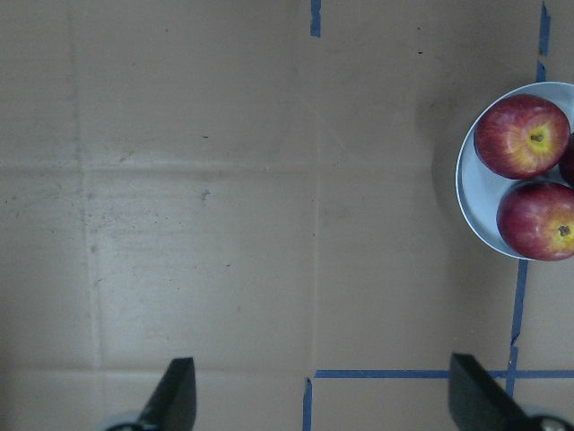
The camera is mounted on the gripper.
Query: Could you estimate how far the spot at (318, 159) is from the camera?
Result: 44 centimeters
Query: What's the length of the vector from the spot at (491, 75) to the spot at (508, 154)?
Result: 10 centimeters
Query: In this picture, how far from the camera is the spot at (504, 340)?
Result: 47 centimeters
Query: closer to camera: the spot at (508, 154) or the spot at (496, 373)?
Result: the spot at (508, 154)
